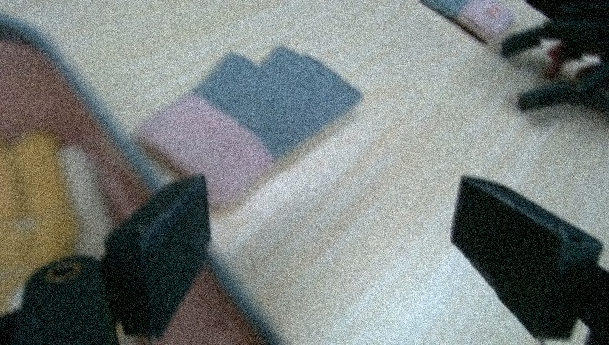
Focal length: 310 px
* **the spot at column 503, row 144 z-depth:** 30.3 cm
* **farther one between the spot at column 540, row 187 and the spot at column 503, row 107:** the spot at column 503, row 107
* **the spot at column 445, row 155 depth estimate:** 27.8 cm
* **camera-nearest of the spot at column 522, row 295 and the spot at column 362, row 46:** the spot at column 522, row 295
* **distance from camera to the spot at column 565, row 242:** 6.0 cm
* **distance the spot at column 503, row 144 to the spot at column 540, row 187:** 5.1 cm
